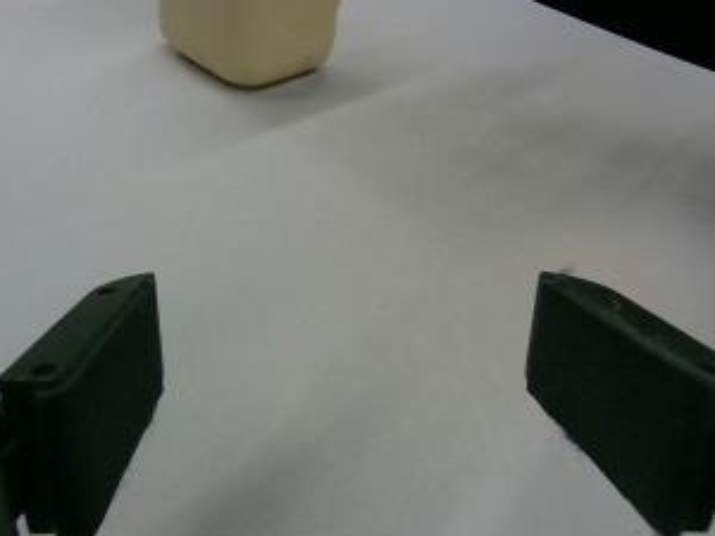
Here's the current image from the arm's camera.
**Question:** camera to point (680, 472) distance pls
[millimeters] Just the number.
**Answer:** 74

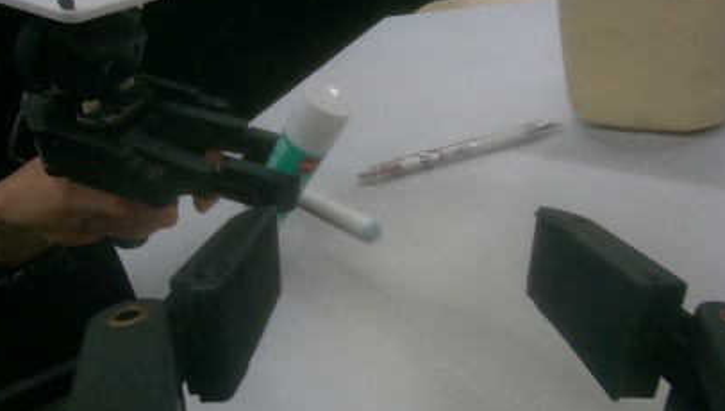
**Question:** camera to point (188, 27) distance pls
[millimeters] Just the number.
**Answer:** 1054

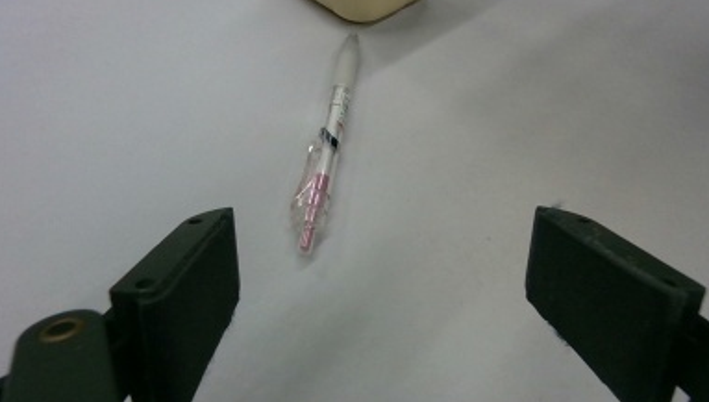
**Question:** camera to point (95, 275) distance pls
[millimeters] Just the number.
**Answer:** 155

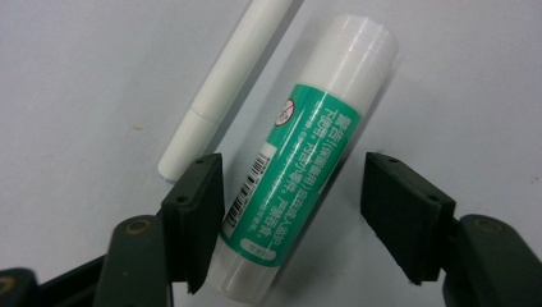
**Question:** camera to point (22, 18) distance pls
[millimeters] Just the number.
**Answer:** 121

